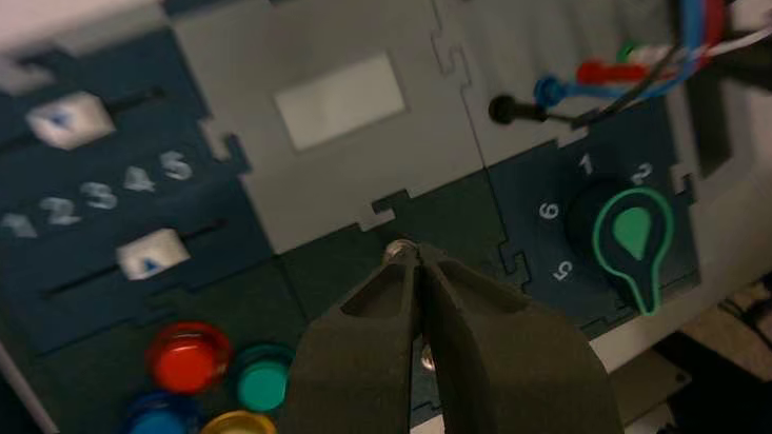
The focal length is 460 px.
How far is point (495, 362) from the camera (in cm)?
7.3
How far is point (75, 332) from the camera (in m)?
0.180
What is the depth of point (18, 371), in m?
0.178
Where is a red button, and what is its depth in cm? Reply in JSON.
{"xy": [189, 354], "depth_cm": 18.3}
